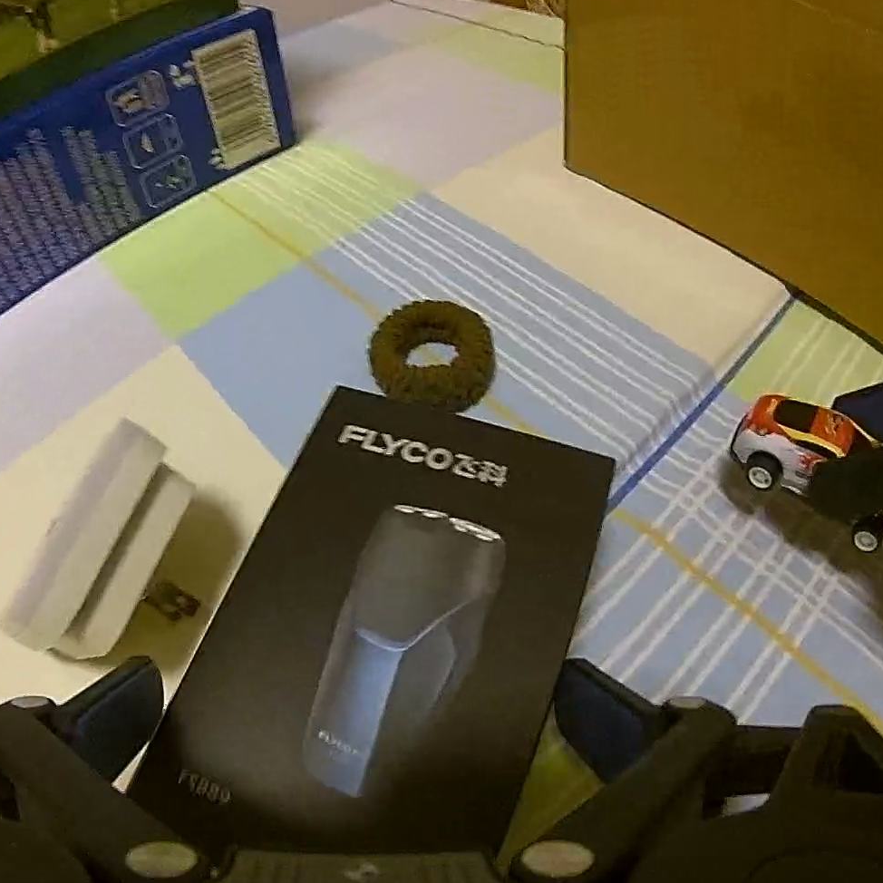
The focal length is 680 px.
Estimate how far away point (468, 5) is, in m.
0.490
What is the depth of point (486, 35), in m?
0.439
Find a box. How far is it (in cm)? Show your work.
Pixel: (361, 698)
Edge pixels: (225, 596), (549, 702)
Apparent size = √((549 − 225)² + (702 − 596)²) = 341 px
Physical size ≈ 7.2 cm
Depth = focal length × physical size / apparent size = 680 × 7.2 / 341 = 14.4 cm
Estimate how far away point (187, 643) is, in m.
0.199
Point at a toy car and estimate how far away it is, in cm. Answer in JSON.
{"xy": [784, 436], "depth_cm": 16.8}
